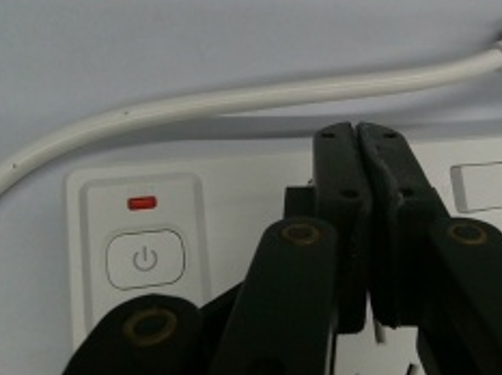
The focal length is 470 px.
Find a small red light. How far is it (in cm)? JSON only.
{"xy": [136, 203], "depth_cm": 11.6}
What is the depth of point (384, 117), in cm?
16.6
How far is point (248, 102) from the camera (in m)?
0.141
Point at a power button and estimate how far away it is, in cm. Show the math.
Position in the image: (143, 253)
Edges: (109, 263), (184, 255)
Apparent size = √((184 - 109)² + (263 - 255)²) = 75 px
True size ≈ 1.7 cm
Depth = focal length · true size / apparent size = 470 · 1.7 / 75 = 10.7 cm
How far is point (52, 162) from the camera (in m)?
0.137
